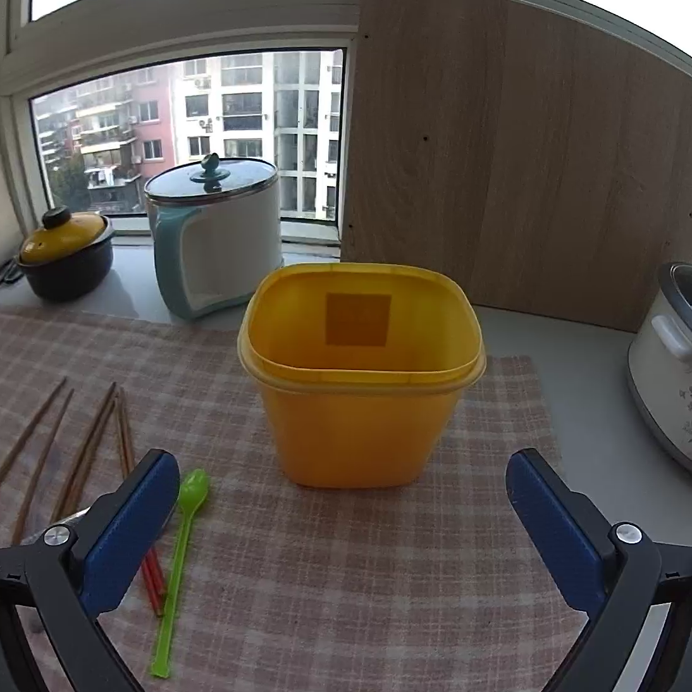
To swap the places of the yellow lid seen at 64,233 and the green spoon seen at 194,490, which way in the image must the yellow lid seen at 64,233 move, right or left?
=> right
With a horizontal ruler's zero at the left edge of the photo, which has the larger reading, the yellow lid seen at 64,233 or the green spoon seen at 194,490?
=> the green spoon
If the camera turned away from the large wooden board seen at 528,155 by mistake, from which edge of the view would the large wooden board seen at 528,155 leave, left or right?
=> right
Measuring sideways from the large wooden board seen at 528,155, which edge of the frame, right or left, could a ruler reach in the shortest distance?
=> right
